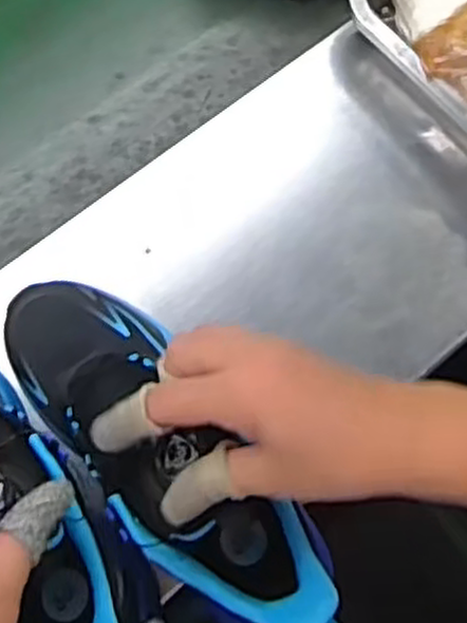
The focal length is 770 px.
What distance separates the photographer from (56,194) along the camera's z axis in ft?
1.913

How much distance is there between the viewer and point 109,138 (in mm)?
596

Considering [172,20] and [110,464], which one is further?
[172,20]

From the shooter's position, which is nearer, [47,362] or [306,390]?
[306,390]

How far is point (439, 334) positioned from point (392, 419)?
0.221m

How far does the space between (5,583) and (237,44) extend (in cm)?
44.6

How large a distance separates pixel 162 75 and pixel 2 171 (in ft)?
0.496

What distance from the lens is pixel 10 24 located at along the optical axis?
2.044 ft

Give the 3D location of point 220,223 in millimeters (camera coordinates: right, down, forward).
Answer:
(-10, -64, 562)

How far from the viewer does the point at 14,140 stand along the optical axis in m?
0.590

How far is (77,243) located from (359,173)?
21.4 cm

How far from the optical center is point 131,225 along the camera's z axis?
22.04 inches

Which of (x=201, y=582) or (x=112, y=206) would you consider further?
(x=112, y=206)

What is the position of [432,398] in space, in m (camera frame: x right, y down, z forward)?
(0.084, 0.035, 0.356)

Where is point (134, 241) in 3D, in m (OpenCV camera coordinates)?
(-0.071, -0.051, 0.556)

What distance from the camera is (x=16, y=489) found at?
399mm

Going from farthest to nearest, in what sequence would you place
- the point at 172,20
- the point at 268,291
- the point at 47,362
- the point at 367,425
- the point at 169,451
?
1. the point at 172,20
2. the point at 268,291
3. the point at 47,362
4. the point at 169,451
5. the point at 367,425

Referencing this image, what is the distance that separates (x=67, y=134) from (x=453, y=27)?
0.981ft

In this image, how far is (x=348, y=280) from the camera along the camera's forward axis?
557 mm

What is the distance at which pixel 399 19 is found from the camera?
58.9 cm

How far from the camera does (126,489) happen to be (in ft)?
1.391

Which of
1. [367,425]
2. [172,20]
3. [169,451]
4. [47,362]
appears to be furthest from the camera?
[172,20]

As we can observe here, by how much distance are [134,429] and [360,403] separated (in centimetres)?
11.0
